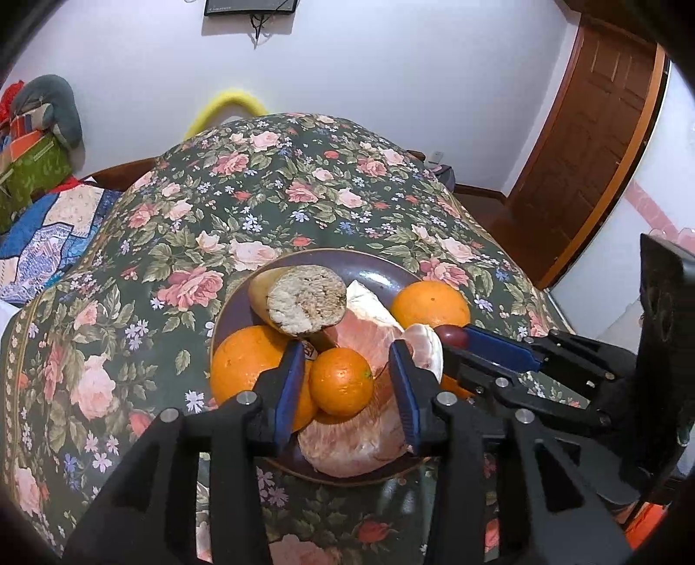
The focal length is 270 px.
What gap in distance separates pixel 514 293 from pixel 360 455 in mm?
294

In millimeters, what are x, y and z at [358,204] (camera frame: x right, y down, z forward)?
(15, -111, 378)

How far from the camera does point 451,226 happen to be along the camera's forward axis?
0.381 metres

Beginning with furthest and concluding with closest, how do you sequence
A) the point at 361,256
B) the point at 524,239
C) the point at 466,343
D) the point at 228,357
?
1. the point at 524,239
2. the point at 361,256
3. the point at 466,343
4. the point at 228,357

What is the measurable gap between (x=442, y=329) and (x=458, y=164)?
191.6cm

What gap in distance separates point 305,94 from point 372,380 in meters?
1.378

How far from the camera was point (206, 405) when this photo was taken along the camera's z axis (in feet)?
0.465

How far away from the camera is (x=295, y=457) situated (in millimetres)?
131

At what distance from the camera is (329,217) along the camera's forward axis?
1.124 ft

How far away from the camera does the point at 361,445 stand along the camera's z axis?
0.356 ft

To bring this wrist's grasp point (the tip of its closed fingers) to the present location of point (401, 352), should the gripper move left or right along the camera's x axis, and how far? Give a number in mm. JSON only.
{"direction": "right", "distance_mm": 22}

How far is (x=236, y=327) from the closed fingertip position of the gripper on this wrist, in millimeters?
94

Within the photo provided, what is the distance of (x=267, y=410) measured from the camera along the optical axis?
0.241ft

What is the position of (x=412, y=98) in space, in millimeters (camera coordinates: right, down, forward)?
(361, -1028, 1229)

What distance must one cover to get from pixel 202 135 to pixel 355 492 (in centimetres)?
64.1

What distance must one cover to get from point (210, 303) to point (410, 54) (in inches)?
59.81

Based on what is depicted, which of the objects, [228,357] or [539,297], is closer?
[228,357]

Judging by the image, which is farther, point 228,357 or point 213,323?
point 213,323

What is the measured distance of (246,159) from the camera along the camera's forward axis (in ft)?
1.290

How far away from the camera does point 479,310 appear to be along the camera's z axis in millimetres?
256

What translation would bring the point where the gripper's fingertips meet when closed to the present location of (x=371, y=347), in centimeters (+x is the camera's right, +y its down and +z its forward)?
(1.3, 0.3, 1.6)

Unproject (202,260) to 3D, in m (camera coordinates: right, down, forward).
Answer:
(-0.147, -0.020, 0.241)

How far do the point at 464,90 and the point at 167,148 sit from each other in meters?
1.727

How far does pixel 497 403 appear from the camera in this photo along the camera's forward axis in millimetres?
98

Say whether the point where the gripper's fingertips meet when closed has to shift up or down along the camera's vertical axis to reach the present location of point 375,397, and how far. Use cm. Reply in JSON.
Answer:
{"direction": "down", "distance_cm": 2.3}

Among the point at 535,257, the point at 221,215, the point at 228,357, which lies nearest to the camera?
the point at 228,357

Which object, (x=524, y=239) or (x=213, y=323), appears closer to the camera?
(x=213, y=323)
